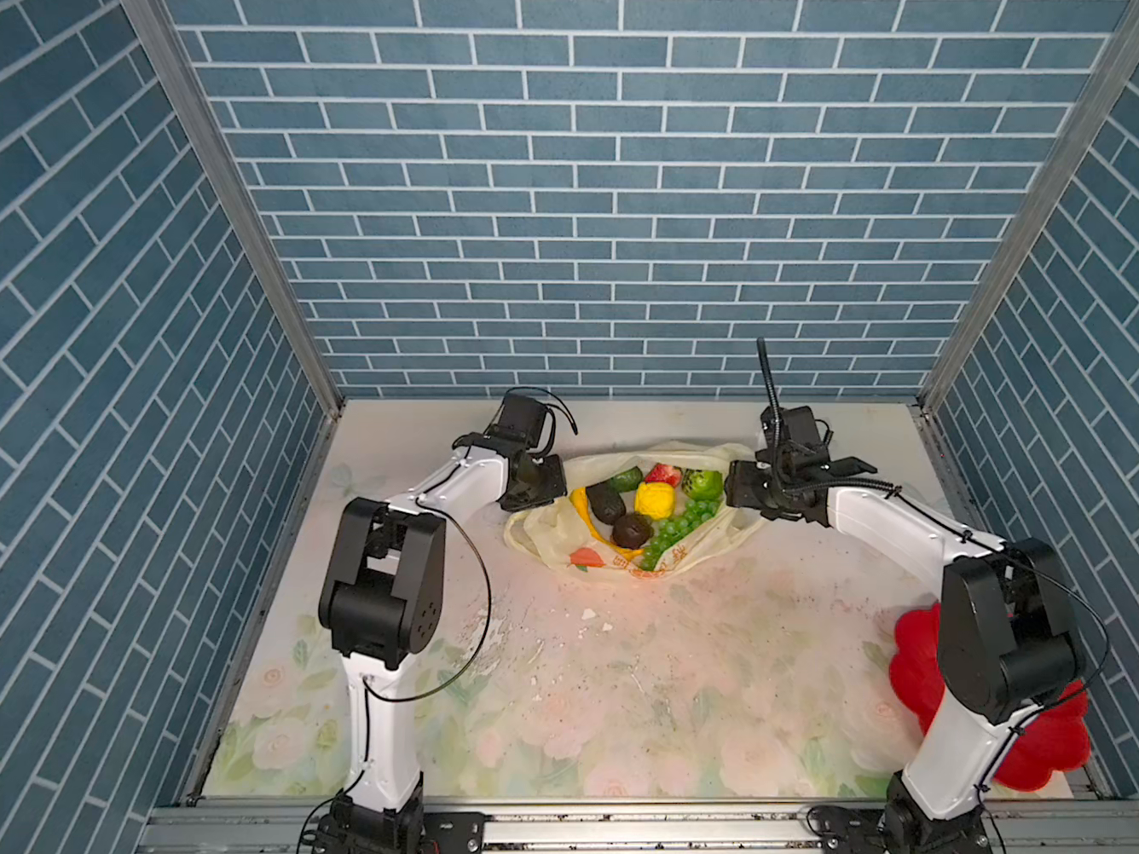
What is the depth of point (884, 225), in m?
0.985
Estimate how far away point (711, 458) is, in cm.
96.1
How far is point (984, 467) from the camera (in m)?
1.116
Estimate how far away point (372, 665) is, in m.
0.571
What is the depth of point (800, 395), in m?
1.266
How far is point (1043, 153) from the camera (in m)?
0.907
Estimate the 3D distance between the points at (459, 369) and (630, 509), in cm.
44.6
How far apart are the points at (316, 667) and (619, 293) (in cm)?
75.4
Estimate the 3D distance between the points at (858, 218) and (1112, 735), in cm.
80.8
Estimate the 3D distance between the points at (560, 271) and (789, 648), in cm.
69.7
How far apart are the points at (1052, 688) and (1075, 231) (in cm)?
70.6
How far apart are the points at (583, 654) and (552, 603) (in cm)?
9.2
